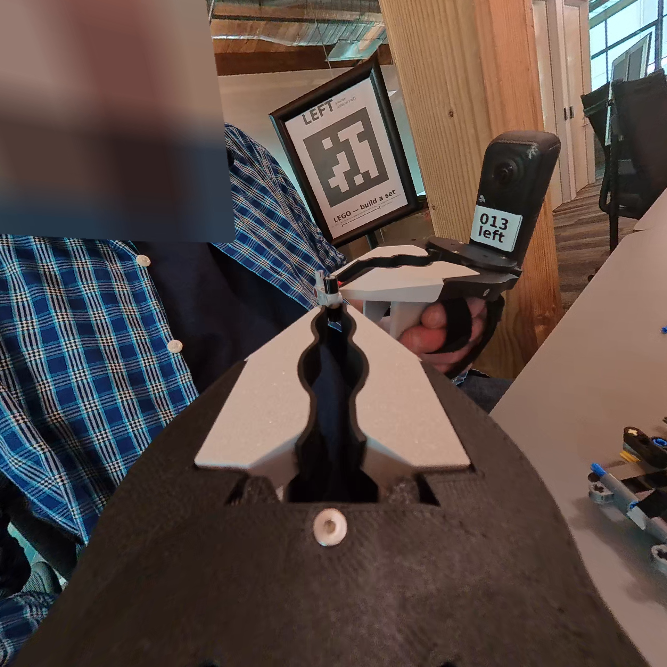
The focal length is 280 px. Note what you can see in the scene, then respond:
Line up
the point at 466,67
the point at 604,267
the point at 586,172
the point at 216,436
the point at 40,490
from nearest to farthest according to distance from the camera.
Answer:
the point at 216,436
the point at 40,490
the point at 604,267
the point at 466,67
the point at 586,172

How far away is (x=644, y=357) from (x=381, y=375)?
0.975 feet

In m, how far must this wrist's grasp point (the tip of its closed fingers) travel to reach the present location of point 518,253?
0.176

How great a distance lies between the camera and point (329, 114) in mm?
603

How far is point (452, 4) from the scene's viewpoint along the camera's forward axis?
1.426 ft

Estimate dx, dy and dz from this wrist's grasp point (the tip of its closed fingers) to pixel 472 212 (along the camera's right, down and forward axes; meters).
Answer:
(0.280, -0.229, 0.412)

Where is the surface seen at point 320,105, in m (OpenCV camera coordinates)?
(-0.028, -0.485, 0.596)

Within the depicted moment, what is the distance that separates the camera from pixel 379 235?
114.38 inches

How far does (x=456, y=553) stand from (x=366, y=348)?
0.063 metres

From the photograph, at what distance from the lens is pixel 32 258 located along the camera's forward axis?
201mm

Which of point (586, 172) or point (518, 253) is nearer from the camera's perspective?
point (518, 253)

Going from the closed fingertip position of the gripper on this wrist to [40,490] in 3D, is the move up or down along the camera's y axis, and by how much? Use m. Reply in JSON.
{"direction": "down", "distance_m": 0.117}

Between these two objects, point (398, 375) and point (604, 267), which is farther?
point (604, 267)

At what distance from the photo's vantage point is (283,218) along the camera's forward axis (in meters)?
0.315

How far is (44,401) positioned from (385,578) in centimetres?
24.7

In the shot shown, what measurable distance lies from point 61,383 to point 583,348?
44.4 centimetres

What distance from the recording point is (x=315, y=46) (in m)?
2.988

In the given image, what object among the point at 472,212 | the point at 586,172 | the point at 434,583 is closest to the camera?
the point at 434,583

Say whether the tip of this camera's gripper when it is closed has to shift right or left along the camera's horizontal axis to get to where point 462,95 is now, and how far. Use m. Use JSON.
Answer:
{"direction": "right", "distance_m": 0.223}

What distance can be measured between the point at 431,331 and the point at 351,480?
142mm

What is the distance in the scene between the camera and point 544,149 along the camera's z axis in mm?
178

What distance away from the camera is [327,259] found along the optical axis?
393 millimetres

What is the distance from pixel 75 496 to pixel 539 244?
770mm

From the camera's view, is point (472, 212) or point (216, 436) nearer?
point (216, 436)

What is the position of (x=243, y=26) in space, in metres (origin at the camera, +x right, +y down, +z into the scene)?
(-0.828, -2.808, 2.561)

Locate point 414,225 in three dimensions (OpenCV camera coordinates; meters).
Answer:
(0.806, -1.068, 2.779)

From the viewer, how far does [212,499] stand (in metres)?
0.057
